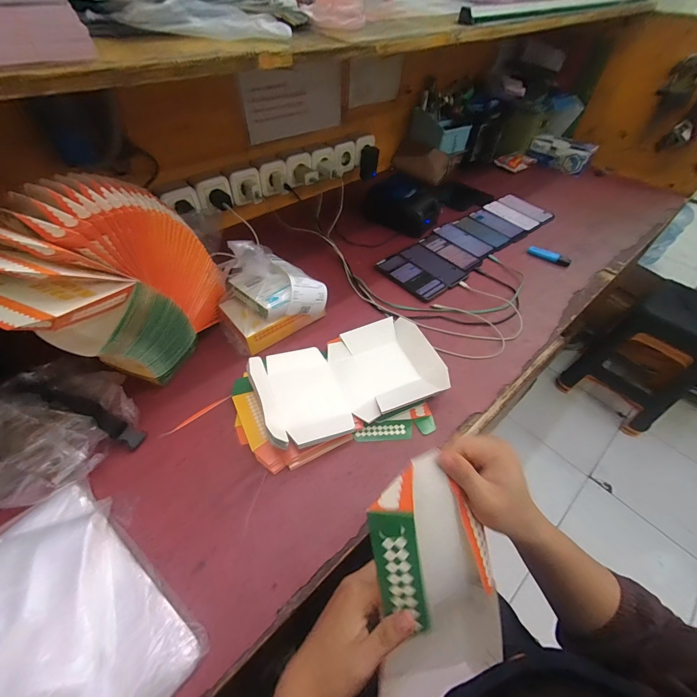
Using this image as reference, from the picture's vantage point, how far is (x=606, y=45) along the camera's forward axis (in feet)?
3.335

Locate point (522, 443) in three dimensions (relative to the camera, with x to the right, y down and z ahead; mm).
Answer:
(752, 410, 1412)

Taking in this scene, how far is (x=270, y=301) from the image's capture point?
0.575m

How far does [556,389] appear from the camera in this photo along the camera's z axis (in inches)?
62.54

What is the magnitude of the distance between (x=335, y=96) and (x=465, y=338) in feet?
2.500

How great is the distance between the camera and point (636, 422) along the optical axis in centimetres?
143.2

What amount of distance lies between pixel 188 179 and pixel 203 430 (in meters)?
0.596

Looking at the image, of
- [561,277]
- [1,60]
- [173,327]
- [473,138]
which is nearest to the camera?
[1,60]

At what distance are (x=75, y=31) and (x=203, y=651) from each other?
63.3 cm

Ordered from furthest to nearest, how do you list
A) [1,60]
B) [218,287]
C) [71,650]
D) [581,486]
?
[581,486] → [218,287] → [71,650] → [1,60]

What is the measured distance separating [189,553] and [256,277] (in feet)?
1.409

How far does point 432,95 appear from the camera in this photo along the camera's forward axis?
42.32 inches

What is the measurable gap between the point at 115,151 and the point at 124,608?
77.1 centimetres

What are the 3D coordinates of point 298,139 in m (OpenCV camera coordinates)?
(-0.138, -0.573, 0.896)

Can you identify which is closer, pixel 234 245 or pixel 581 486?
pixel 234 245

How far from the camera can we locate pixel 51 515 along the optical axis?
0.420m

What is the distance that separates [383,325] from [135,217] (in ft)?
1.350

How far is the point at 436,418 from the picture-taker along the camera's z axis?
21.64 inches

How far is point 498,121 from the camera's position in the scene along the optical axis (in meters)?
1.156

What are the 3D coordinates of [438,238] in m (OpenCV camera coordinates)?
(0.251, -0.308, 0.908)

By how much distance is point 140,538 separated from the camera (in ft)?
1.389

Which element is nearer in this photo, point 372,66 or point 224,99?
point 224,99
